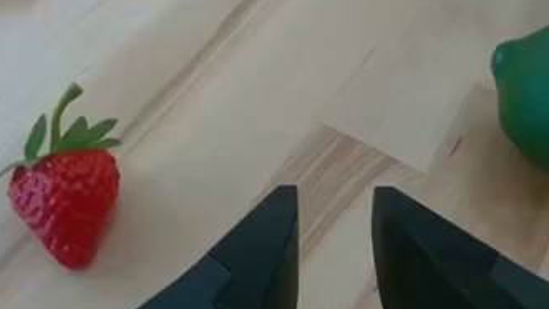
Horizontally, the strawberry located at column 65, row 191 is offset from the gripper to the left.
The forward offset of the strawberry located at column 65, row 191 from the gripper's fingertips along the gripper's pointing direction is 1.6 inches.
